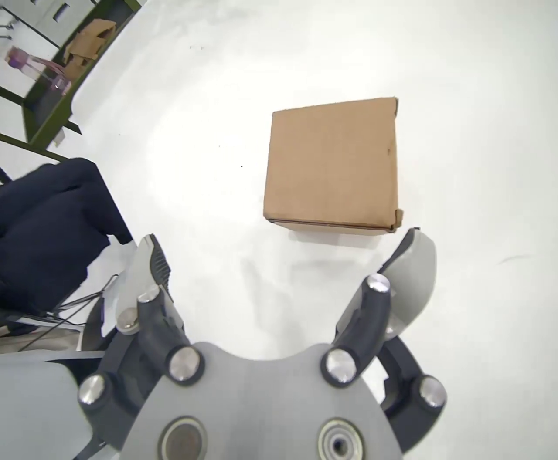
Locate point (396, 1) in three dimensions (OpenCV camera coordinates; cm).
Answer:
(14.6, -25.1, 21.1)

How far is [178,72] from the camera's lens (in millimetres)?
301

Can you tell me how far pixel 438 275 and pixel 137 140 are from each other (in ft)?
1.36

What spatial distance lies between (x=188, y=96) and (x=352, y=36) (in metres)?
0.22

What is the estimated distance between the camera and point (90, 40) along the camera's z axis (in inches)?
24.13

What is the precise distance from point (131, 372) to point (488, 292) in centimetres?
24.8

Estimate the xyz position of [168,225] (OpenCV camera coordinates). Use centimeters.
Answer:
(-13.5, 0.8, 27.2)

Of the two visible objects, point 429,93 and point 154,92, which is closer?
point 429,93

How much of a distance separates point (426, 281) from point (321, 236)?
0.433 feet

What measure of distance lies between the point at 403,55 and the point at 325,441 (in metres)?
0.30

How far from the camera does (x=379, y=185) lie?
0.12 m

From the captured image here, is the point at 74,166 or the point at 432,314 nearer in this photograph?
the point at 432,314

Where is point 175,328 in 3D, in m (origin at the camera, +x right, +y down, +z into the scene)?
(-0.033, 0.038, 0.070)

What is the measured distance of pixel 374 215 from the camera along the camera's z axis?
0.12 meters

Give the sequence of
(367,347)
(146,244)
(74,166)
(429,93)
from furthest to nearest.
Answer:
1. (74,166)
2. (429,93)
3. (146,244)
4. (367,347)

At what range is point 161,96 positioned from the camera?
30.6 cm

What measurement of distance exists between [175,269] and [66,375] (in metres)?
0.30

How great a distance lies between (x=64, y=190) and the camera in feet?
1.64

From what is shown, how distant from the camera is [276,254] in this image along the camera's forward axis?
0.22 m

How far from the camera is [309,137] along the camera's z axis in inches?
5.58

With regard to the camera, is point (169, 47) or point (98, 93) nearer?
point (169, 47)

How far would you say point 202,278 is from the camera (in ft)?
0.81

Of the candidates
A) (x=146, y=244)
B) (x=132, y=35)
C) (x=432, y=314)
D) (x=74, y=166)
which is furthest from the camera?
(x=74, y=166)
